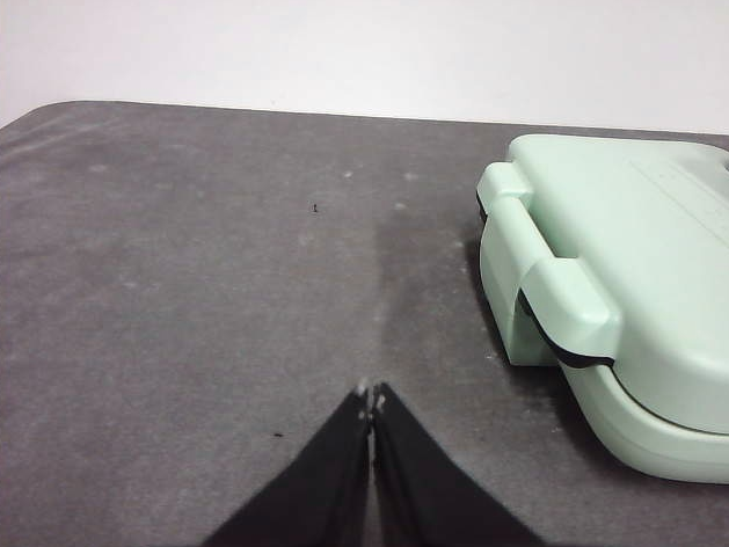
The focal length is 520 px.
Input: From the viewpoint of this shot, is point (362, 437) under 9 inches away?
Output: yes
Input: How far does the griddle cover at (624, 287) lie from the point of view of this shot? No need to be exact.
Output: about 9 inches
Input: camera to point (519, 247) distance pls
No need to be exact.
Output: about 11 inches
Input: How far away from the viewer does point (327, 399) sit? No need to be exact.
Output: about 11 inches
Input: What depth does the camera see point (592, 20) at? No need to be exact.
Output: about 25 inches
